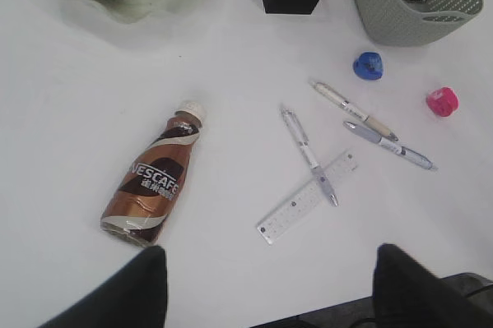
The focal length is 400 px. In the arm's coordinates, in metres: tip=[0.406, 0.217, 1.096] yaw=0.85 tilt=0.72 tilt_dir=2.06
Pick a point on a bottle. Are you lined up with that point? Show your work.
Bottle: pixel (136, 214)
Going straight down, the gripper lands at: (170, 285)
Gap right in the image ≈ -0.042 m
Gap up in the image ≈ 0.064 m
Image right, in the arm's axes = (cos(yaw), sin(yaw)) = (cos(0.85), sin(0.85)) = (0.660, 0.751)
Image up, in the arm's axes = (-sin(yaw), cos(yaw)) = (-0.751, 0.660)
Move = gap right × image right + gap up × image up = -0.042 × (0.660, 0.751) + 0.064 × (-0.751, 0.660) = (-0.076, 0.011) m
Goal = tip + move = (0.406, 0.217) + (-0.076, 0.011) = (0.330, 0.228) m
Distance to move = √((-0.076)² + 0.011²) = 0.077 m
Lined up (within 0.02 m)? 0.077 ≥ 0.02, so no
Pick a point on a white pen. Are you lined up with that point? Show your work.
White pen: pixel (291, 121)
Going straight down, the gripper lands at: (170, 285)
Gap right in the image ≈ 0.136 m
Gap up in the image ≈ 0.204 m
Image right, in the arm's axes = (cos(yaw), sin(yaw)) = (cos(0.85), sin(0.85)) = (0.660, 0.751)
Image up, in the arm's axes = (-sin(yaw), cos(yaw)) = (-0.751, 0.660)
Move = gap right × image right + gap up × image up = 0.136 × (0.660, 0.751) + 0.204 × (-0.751, 0.660) = (-0.063, 0.237) m
Goal = tip + move = (0.406, 0.217) + (-0.063, 0.237) = (0.343, 0.454) m
Distance to move = √((-0.063)² + 0.237²) = 0.245 m
Lined up (within 0.02 m)? 0.245 ≥ 0.02, so no
